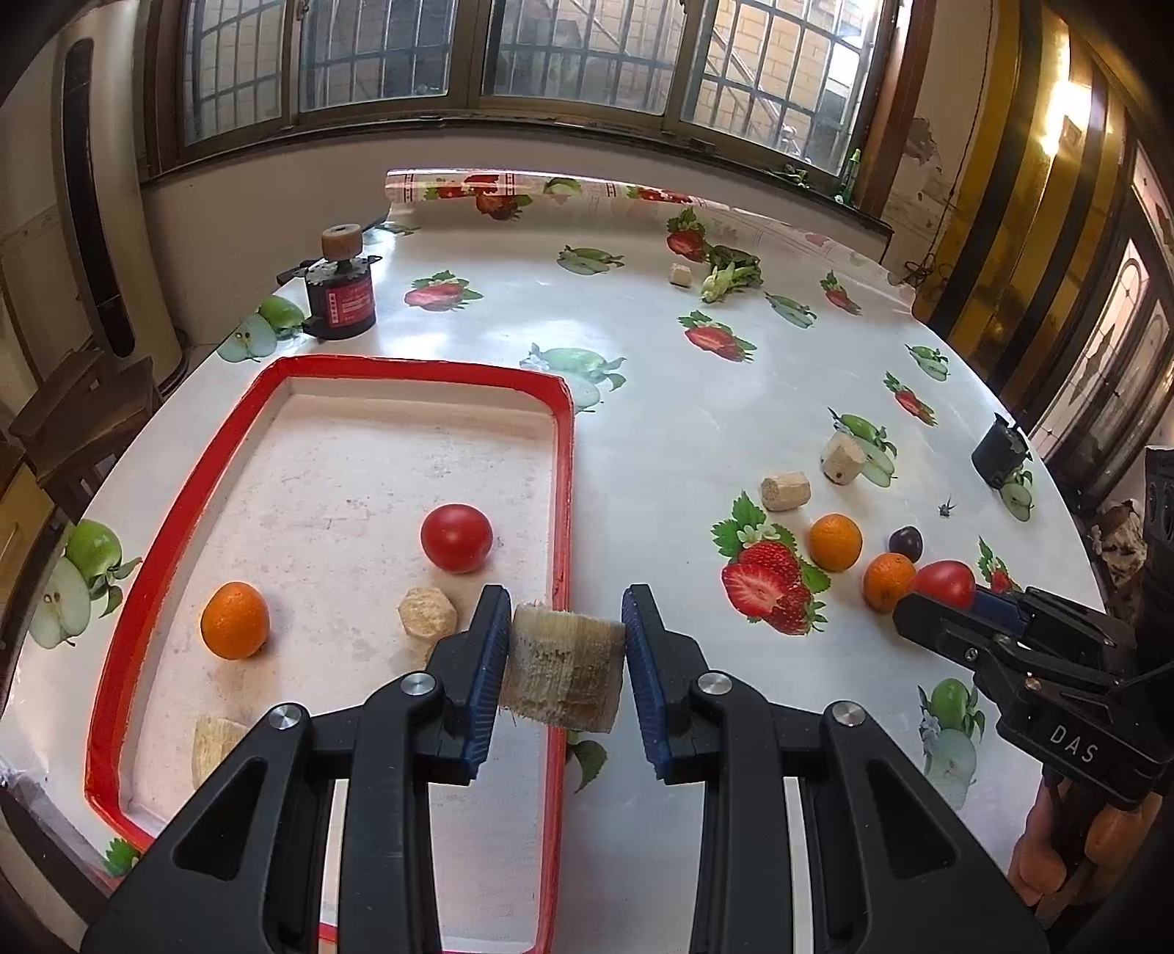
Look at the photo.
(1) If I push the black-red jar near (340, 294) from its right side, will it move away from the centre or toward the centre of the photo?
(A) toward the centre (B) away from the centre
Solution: B
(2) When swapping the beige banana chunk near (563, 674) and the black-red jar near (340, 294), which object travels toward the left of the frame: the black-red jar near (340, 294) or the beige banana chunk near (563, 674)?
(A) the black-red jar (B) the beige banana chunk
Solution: B
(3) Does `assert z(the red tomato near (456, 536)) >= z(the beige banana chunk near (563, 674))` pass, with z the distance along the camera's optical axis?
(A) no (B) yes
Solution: B
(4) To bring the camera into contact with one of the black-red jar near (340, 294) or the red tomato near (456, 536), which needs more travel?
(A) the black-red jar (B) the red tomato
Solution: A
